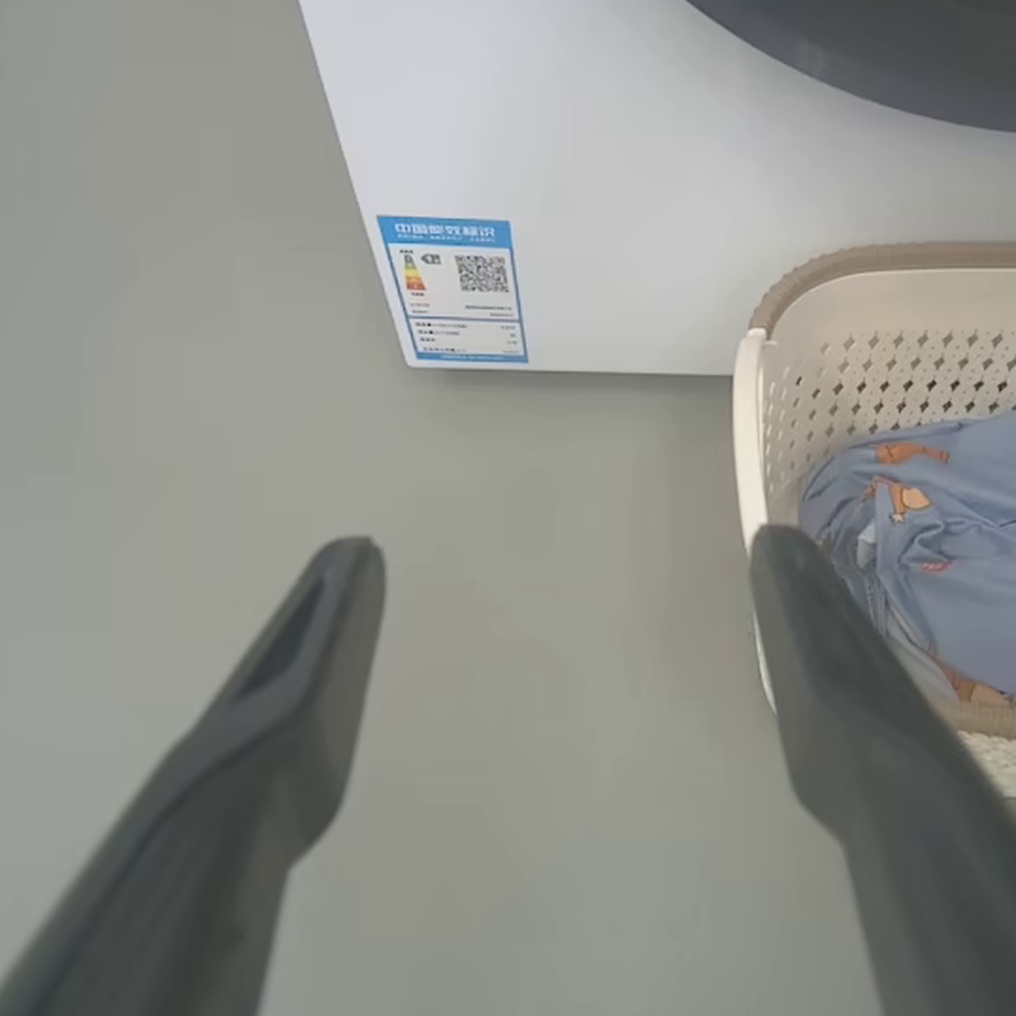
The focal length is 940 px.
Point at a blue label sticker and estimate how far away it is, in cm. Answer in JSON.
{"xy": [449, 255], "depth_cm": 47.0}
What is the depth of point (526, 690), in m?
0.447
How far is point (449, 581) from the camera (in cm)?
48.2
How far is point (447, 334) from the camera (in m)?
0.522
